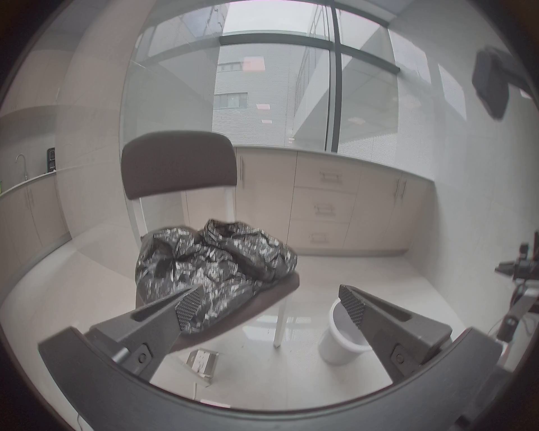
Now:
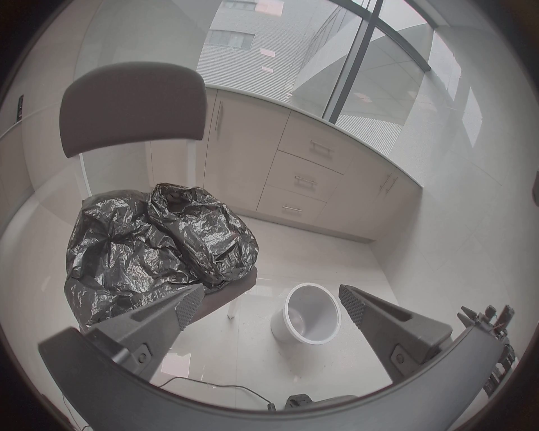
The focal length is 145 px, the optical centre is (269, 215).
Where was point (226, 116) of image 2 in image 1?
[247, 168]
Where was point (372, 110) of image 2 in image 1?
[365, 131]
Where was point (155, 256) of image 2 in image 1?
[216, 267]
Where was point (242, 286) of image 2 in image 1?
[288, 285]
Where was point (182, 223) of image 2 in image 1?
[235, 241]
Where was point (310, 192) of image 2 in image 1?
[332, 217]
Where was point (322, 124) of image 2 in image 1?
[326, 155]
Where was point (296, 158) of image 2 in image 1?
[312, 190]
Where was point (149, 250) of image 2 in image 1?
[210, 264]
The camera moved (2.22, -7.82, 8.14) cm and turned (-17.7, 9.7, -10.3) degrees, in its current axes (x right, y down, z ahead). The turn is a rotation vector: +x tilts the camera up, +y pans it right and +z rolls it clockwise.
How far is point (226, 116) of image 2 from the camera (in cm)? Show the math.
In image 1: (247, 168)
Lens distortion: too large to triangulate
Estimated depth ≈ 62.8 cm
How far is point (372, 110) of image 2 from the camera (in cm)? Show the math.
In image 1: (365, 131)
Lens distortion: too large to triangulate
Estimated depth ≈ 94.2 cm
